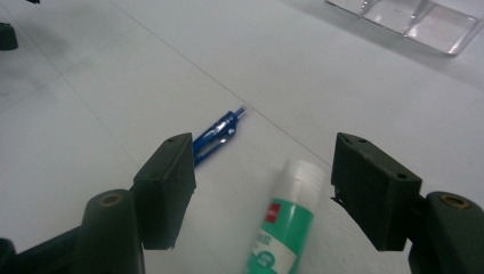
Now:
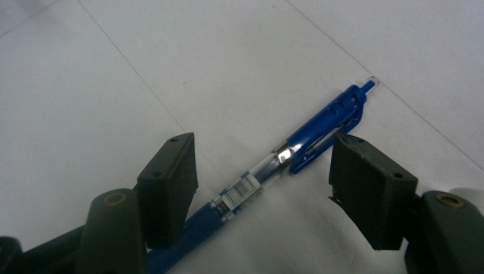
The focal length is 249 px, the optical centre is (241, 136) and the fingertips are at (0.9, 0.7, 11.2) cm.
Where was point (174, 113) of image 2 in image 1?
[124, 146]
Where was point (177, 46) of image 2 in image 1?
[126, 101]
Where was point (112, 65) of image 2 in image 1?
[84, 117]
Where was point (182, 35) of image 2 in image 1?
[129, 94]
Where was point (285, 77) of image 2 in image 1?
[193, 112]
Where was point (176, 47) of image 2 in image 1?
[125, 101]
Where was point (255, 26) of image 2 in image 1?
[175, 84]
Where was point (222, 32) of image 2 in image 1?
[154, 89]
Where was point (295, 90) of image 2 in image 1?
[198, 119]
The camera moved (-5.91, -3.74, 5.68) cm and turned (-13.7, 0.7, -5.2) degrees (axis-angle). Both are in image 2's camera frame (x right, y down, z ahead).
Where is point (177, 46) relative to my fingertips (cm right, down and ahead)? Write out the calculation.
Same point in image 1: (126, 101)
Lens distortion: small
Corrected for the turn = (126, 101) rotated by (13.7, -0.7, 5.2) degrees = (121, 25)
Shift in x = 121 - 177 = -56 px
Pixels from centre = 121 - 241 = -120 px
Depth = (focal length × move right - pixels from centre × move ahead) / shift = (249 × (-5.91) - (-120) × 5.68) / (-56) = (-1471.59 - (-681.6)) / (-56) = -789.99 / (-56) = 14.1 cm
Right of the camera = (x - centre x) × depth / focal length = (177 - 241) × 14.1 / 249 = -3.6 cm
Down from the camera = (y - centre y) × depth / focal length = (46 - 136) × 14.1 / 249 = -5.1 cm
From the fingertips = (right, down, depth) - fingertips = (-3.6, -5.1, 14.1) - (0.9, 0.7, 11.2) = (-4.5, -5.8, 2.9) cm
Between the fingers? no
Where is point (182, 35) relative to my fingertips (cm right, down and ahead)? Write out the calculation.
Same point in image 1: (129, 94)
Lens distortion: small
Corrected for the turn = (129, 94) rotated by (13.7, -0.7, 5.2) degrees = (124, 17)
Shift in x = 124 - 182 = -58 px
Pixels from centre = 124 - 241 = -117 px
Depth = (focal length × move right - pixels from centre × move ahead) / shift = (249 × (-5.91) - (-117) × 5.68) / (-58) = (-1471.59 - (-664.56)) / (-58) = -807.03 / (-58) = 13.9 cm
Right of the camera = (x - centre x) × depth / focal length = (182 - 241) × 13.9 / 249 = -3.3 cm
Down from the camera = (y - centre y) × depth / focal length = (35 - 136) × 13.9 / 249 = -5.6 cm
From the fingertips = (right, down, depth) - fingertips = (-3.3, -5.6, 13.9) - (0.9, 0.7, 11.2) = (-4.2, -6.3, 2.7) cm
Between the fingers? no
